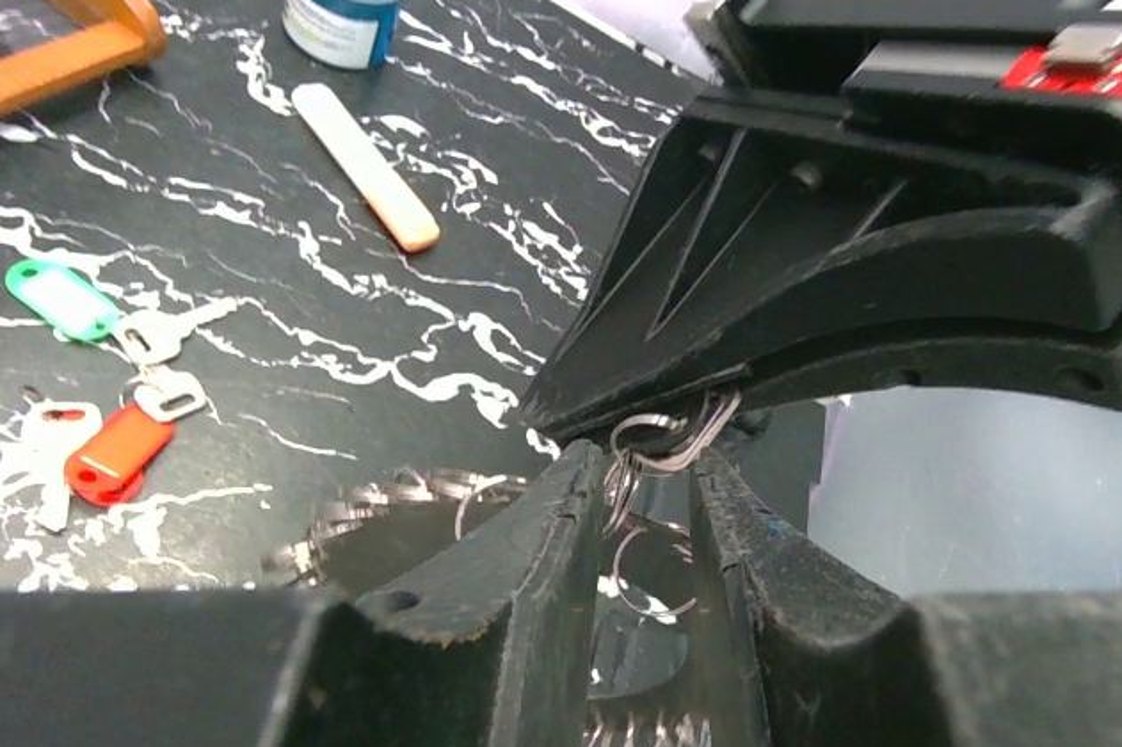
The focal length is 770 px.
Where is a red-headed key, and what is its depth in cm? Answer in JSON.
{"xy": [105, 466], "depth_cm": 29.8}
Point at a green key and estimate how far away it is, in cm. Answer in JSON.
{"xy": [57, 294], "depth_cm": 32.7}
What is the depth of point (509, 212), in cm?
48.5
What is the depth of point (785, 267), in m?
0.150
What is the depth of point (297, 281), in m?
0.389
